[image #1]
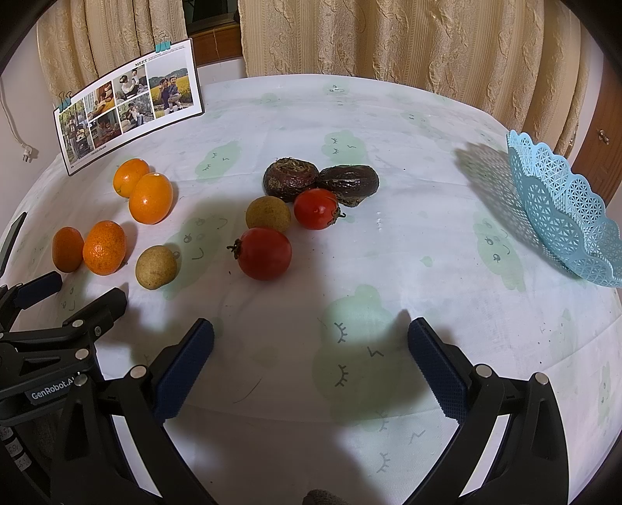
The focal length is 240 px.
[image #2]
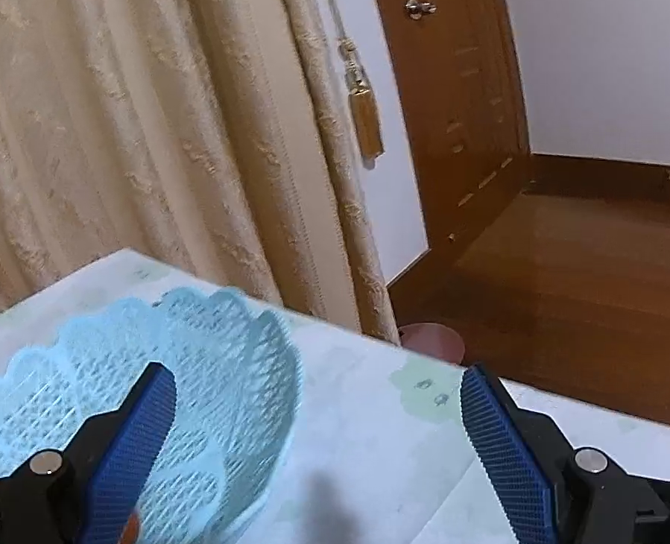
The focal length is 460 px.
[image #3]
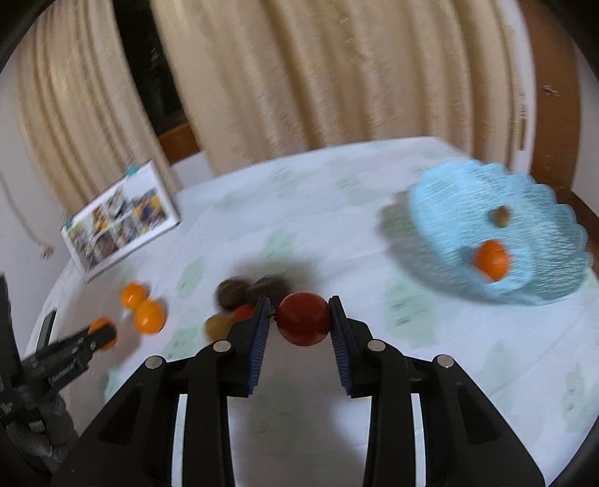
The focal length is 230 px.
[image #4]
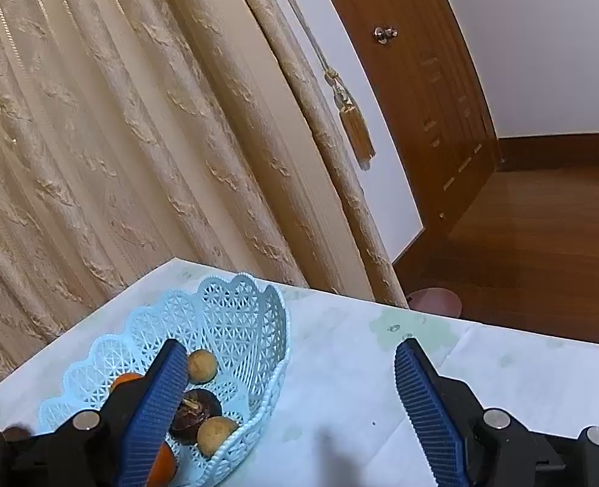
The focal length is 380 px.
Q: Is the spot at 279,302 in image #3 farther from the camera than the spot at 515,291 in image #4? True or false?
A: False.
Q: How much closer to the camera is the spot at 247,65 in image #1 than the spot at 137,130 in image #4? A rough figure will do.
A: 25 centimeters.
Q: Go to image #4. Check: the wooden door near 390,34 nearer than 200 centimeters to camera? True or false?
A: True.
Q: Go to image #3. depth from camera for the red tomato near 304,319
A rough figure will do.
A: 11 centimeters.
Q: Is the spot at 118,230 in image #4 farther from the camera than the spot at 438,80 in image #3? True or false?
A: True.
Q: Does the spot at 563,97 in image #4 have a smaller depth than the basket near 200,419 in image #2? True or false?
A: False.
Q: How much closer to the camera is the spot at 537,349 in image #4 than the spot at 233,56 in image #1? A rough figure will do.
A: 33 centimeters.
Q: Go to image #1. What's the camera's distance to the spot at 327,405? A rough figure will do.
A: 9 centimeters.
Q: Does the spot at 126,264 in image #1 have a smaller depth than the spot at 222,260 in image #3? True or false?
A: True.
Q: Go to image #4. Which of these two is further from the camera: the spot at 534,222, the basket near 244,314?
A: The spot at 534,222.
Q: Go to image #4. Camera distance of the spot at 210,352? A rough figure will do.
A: 29 centimeters.
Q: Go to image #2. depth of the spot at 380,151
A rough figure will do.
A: 125 centimeters.
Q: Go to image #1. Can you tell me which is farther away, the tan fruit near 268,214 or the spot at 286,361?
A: The tan fruit near 268,214.
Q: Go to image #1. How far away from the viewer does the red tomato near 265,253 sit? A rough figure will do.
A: 12 centimeters.
